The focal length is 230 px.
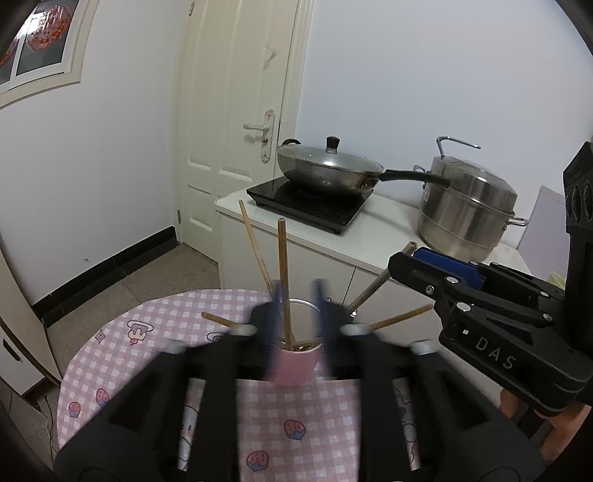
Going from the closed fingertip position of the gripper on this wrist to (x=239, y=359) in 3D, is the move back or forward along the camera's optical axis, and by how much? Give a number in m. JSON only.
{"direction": "back", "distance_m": 0.066}

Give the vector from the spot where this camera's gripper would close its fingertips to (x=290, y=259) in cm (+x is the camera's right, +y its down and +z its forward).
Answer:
(-1.8, 3.8, 40.8)

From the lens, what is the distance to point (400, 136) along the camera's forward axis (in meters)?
0.74

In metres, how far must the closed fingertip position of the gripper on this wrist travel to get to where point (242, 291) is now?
0.32

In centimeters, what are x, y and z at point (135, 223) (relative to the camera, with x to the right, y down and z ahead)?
(-115.9, -3.8, 134.0)

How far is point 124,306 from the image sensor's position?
1026mm

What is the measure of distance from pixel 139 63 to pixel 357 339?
1.67m

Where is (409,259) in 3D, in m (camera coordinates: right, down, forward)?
(0.068, 0.019, 0.127)

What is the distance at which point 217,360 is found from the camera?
0.06 meters

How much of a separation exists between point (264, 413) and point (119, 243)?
62.64 inches

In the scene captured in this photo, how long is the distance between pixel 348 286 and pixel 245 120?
3.042 ft

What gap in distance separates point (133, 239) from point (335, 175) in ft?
5.06

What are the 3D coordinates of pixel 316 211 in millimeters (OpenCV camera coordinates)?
(43, -40, 543)

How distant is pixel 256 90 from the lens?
36.68 inches

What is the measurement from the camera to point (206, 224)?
4.792 ft

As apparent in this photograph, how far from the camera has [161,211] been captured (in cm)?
151.8

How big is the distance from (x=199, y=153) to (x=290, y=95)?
695 millimetres

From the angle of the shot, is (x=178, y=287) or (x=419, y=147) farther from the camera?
(x=178, y=287)

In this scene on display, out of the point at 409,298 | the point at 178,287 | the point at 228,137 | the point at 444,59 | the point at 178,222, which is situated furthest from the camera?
the point at 178,222

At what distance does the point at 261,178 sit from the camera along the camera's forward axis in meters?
1.10

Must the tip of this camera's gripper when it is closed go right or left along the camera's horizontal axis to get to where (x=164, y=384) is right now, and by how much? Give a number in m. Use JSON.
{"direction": "left", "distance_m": 0.039}

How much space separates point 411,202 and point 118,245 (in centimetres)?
177.3

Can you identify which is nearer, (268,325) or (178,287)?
(268,325)

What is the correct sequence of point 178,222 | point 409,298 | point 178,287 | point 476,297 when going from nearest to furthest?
1. point 476,297
2. point 409,298
3. point 178,287
4. point 178,222

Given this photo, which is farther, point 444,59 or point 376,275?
point 444,59

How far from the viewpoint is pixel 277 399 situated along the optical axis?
0.807ft

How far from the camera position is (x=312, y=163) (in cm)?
52.9
